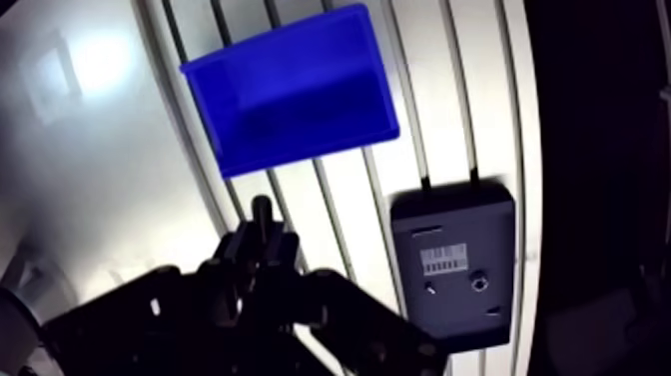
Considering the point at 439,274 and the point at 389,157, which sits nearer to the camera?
the point at 389,157

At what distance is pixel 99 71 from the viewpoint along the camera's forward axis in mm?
339

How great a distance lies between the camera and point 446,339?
45.8 centimetres

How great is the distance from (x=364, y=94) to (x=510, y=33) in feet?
0.49

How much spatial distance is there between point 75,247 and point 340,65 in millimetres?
447

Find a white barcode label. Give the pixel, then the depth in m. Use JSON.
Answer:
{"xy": [443, 261], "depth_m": 0.406}

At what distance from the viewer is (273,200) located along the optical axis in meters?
0.40

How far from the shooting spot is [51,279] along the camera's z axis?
47.2cm

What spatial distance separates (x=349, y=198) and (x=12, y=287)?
525mm

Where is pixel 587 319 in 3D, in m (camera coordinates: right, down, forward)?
(0.729, 0.344, 0.871)

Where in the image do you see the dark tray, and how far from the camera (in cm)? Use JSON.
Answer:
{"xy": [470, 324], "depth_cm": 44.7}

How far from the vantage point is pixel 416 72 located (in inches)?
12.76

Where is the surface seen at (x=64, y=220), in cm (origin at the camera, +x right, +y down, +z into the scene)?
(-37.5, 3.1, 44.2)

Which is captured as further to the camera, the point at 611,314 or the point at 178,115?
the point at 611,314

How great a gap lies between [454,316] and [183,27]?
1.463 ft

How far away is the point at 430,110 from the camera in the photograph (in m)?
0.34

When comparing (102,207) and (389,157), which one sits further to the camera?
(102,207)

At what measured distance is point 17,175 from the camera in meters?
0.42

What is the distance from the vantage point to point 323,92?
33.8cm
